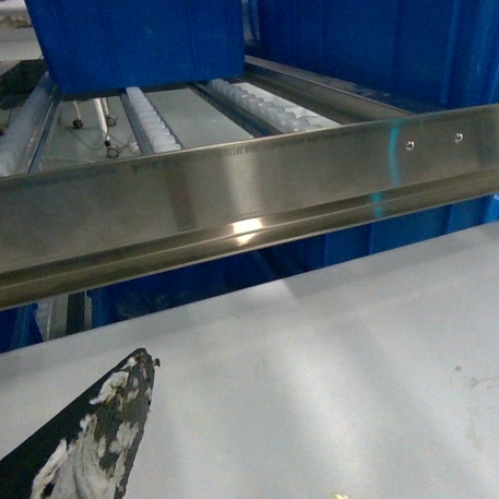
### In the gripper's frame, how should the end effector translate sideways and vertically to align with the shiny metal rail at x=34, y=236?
Left 19.3 centimeters, down 7.1 centimeters.

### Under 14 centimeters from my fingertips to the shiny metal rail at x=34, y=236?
No.

